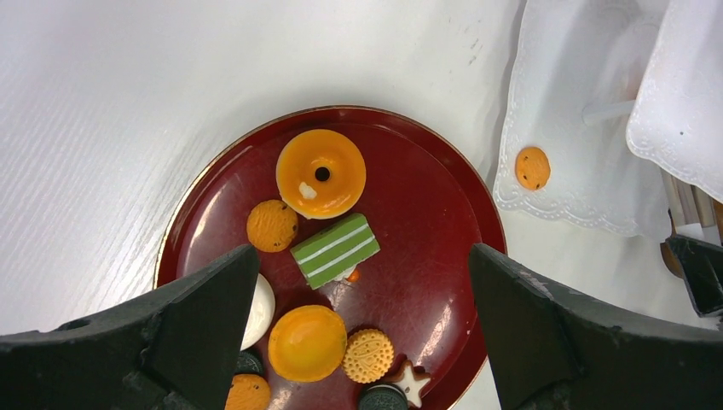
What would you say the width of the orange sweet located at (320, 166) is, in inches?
2.7 inches.
